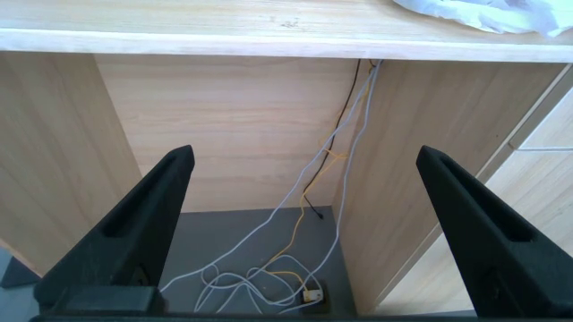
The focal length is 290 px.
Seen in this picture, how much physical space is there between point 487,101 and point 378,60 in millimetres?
356

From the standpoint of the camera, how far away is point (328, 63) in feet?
2.56

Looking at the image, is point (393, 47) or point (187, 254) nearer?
point (393, 47)

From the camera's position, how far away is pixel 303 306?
1026 millimetres

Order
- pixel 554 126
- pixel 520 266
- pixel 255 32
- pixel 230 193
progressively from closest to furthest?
1. pixel 520 266
2. pixel 255 32
3. pixel 554 126
4. pixel 230 193

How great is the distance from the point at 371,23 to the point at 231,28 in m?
0.15

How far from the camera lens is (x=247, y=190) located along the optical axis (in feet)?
3.74

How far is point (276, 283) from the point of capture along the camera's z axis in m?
1.06

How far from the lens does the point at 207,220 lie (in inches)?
46.58

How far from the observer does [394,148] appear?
0.73 metres

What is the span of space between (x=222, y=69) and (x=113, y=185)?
19.37 inches

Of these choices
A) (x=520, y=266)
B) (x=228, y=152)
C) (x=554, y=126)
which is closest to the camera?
(x=520, y=266)

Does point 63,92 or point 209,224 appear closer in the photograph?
point 63,92

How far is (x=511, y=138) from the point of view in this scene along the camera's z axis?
43.5cm

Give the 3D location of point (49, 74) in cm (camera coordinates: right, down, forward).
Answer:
(-46.8, -19.1, 56.8)

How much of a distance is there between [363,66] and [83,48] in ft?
2.22

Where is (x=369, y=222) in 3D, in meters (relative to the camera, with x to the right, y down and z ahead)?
(0.253, 0.159, 0.894)

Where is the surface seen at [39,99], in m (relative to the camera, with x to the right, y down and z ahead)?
(-0.476, -0.138, 0.556)

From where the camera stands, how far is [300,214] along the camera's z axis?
1227 millimetres

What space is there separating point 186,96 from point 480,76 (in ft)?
2.24

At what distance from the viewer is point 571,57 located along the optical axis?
0.33 metres

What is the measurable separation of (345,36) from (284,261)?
951mm

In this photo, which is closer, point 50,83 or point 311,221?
point 50,83
